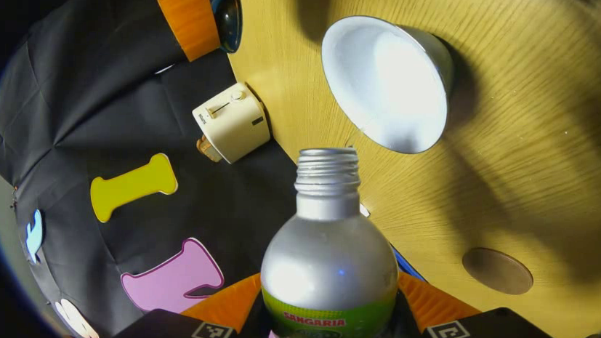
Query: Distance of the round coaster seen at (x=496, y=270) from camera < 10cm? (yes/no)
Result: no
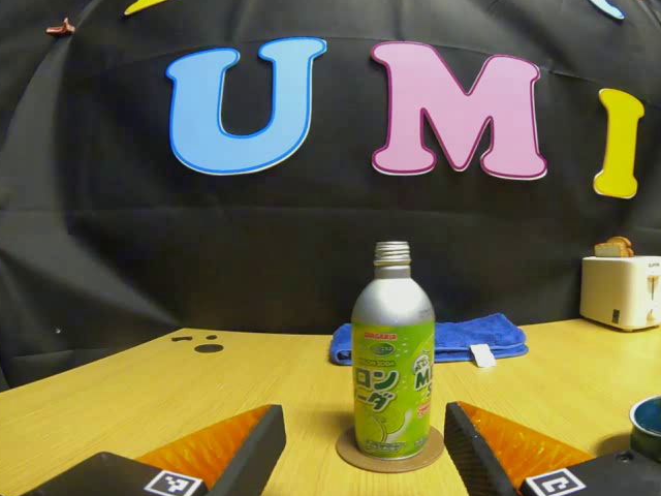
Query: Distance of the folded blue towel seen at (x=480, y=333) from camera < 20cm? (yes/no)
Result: no
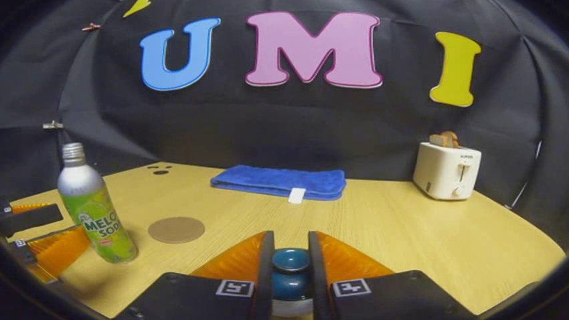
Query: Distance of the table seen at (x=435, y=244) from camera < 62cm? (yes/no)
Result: yes
